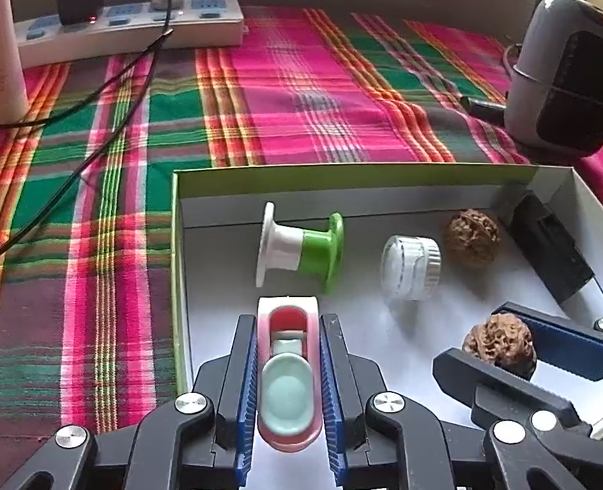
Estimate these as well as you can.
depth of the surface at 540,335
The surface at 540,335 sits about 126 mm away.
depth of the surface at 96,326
The surface at 96,326 sits about 143 mm away.
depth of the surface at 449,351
The surface at 449,351 sits about 124 mm away.
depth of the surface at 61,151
The surface at 61,151 sits about 202 mm away.
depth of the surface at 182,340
The surface at 182,340 sits about 119 mm away.
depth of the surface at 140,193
The surface at 140,193 sits about 189 mm away.
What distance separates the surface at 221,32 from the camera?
302 mm, roughly.
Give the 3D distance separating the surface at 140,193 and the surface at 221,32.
Looks like 195 mm.
